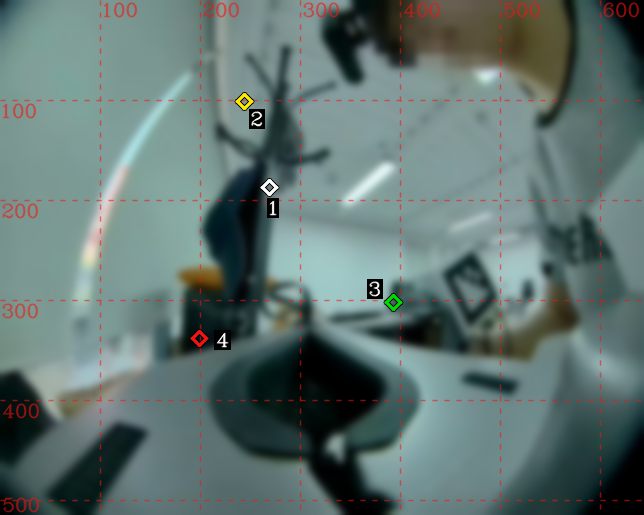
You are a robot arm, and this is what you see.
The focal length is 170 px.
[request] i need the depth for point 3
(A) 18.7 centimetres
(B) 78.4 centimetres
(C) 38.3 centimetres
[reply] A
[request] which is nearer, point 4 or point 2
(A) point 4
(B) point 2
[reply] A
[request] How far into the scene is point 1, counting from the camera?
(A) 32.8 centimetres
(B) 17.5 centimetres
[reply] A
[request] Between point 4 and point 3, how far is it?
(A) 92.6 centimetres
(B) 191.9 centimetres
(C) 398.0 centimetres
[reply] A
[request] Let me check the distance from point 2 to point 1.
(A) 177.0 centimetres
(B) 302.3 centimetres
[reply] A
